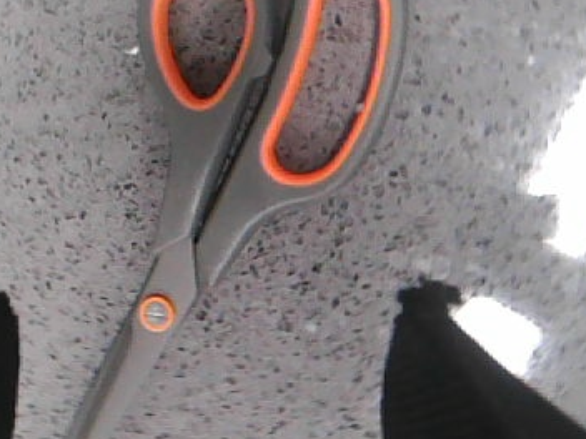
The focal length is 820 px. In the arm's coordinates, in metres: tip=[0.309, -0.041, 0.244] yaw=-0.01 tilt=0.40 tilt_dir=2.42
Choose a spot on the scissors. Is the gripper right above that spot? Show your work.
Scissors: at (228, 180)
Spot straight below the gripper: (323, 204)
Gap right in the picture ≈ -0.027 m
Gap up in the picture ≈ 0.005 m
Picture right, in the arm's axes = (cos(yaw), sin(yaw)) = (cos(-0.01), sin(-0.01)) = (1.000, -0.010)
Picture up, in the arm's axes = (-sin(yaw), cos(yaw)) = (0.010, 1.000)
Move = gap right * picture right + gap up * picture up = -0.027 * (1.000, -0.010) + 0.005 * (0.010, 1.000) = (-0.027, 0.005) m
New position = tip + move = (0.309, -0.041) + (-0.027, 0.005) = (0.282, -0.036) m
Length of the move = sqrt((-0.027)^2 + 0.005^2) = 0.027 m
Lined up (within 0.02 m)? 0.027 >= 0.02, so no
